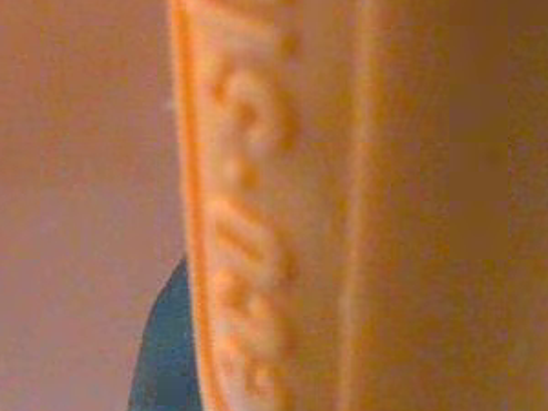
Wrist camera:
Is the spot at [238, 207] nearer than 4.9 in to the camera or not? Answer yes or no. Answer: Yes.
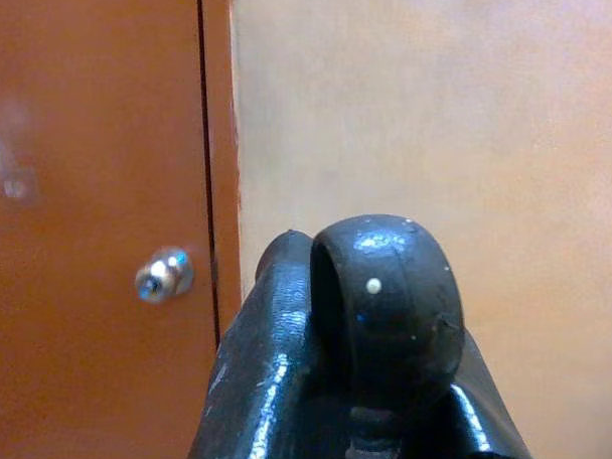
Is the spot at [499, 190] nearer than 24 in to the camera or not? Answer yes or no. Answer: Yes.
